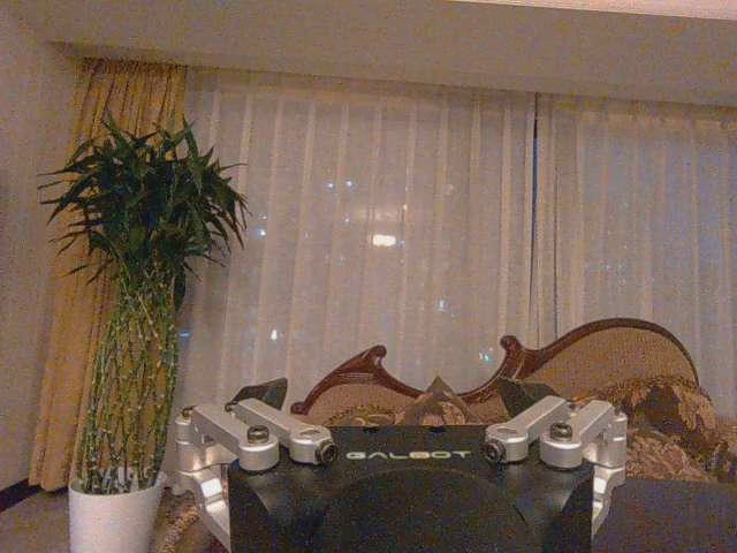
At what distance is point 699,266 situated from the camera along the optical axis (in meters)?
2.659

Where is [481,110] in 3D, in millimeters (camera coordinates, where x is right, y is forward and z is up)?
(666, 2700, 1029)

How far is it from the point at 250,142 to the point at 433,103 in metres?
1.105

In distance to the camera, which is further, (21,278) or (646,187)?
(646,187)

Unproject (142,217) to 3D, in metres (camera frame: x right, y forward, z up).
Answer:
(-0.880, 1.747, 0.253)

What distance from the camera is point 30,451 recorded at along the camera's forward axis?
234.4 centimetres

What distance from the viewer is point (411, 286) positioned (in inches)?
102.20

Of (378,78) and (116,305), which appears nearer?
(116,305)

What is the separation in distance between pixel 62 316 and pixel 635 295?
316.9 cm

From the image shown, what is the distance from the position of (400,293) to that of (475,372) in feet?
2.018

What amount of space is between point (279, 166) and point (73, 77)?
1.212m

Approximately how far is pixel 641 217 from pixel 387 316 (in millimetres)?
1628

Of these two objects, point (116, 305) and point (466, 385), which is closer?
point (116, 305)

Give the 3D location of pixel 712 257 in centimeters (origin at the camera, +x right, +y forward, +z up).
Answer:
(202.4, 266.6, 14.9)

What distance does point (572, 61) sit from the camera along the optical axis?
2.182 metres

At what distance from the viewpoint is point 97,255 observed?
7.735 ft

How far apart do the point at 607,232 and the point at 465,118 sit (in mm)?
1075

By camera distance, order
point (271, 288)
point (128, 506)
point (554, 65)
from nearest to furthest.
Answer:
point (128, 506) → point (554, 65) → point (271, 288)

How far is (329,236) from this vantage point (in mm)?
2612

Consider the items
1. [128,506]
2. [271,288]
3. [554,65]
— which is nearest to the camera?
[128,506]

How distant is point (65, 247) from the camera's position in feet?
7.784

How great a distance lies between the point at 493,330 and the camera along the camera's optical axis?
101.78 inches

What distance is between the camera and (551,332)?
259.2 cm
